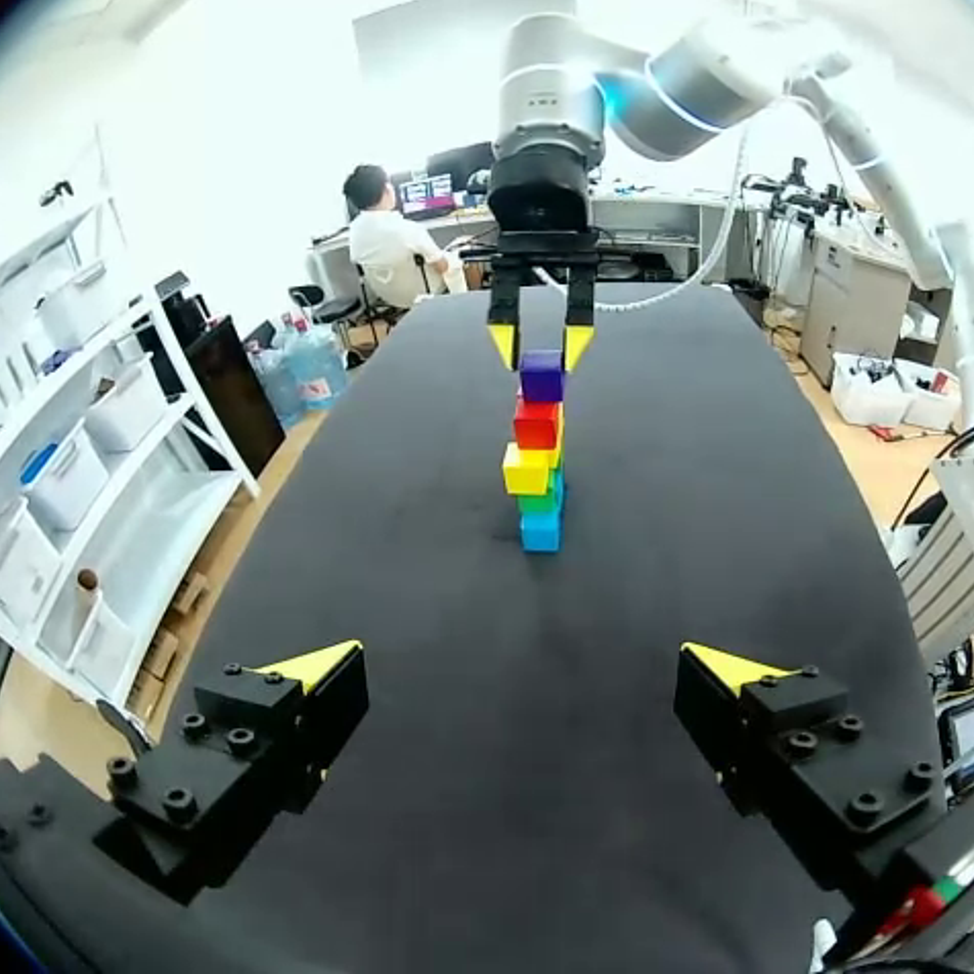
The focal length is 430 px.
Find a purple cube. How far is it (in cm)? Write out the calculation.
Location: (543, 365)
Opposite edges: (542, 350), (542, 402)
Span in the image = 402 - 350 = 52 px
Physical span ≈ 4.0 cm
Distance = focal length × physical span / span in the image = 430 × 4.0 / 52 = 33.1 cm
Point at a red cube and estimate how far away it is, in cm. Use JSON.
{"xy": [537, 416], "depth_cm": 32.6}
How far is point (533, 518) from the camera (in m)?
0.357
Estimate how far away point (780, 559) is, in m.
0.330
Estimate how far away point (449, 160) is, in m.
2.428
